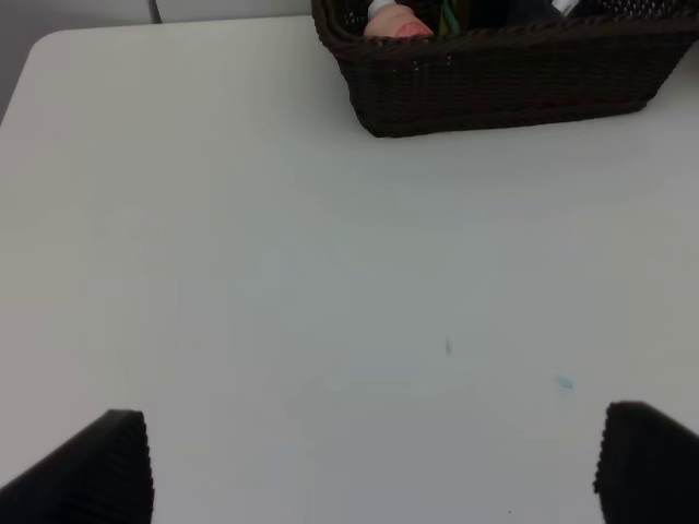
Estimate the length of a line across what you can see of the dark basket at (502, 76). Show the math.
Actual size ≈ 23.9 cm
Opposite edges: (340, 68), (674, 68)
Apparent size = 674 - 340 = 334 px
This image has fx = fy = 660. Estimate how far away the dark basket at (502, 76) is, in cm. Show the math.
Distance = focal length × actual size / apparent size = 660 × 23.9 / 334 = 47.2 cm
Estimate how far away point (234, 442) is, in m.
0.368
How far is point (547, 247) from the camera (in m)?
0.453
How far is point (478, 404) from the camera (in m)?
0.381
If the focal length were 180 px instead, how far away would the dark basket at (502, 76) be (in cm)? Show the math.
Distance = focal length × actual size / apparent size = 180 × 23.9 / 334 = 12.9 cm
